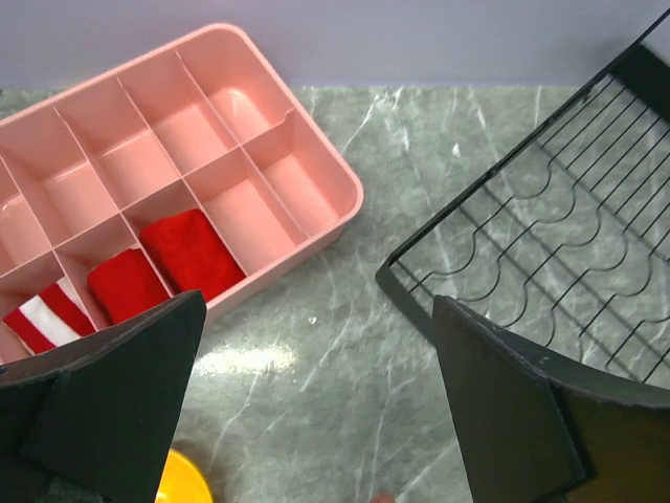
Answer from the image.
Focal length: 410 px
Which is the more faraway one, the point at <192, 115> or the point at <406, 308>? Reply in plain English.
The point at <192, 115>, by depth.
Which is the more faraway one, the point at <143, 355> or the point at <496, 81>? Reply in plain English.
The point at <496, 81>, by depth.
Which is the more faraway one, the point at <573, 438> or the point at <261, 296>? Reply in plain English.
The point at <261, 296>, by depth.
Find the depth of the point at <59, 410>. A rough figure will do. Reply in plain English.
I'd estimate 73 mm.
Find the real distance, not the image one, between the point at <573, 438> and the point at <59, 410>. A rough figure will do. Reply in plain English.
Approximately 87 mm.
